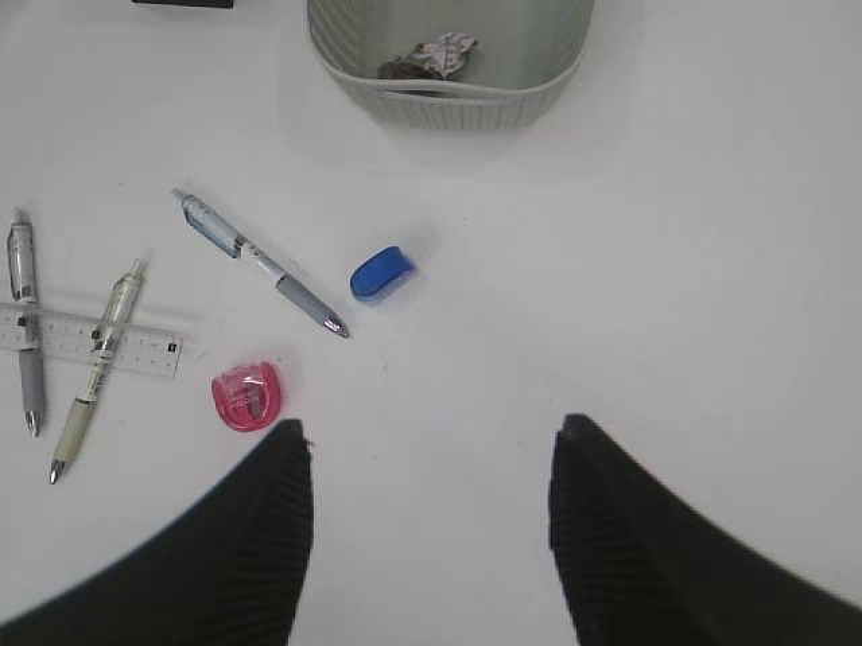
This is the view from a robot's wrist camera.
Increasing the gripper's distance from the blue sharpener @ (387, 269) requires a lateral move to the right.
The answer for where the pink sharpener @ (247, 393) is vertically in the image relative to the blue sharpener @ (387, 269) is down.
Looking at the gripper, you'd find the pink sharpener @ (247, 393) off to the left in this shot.
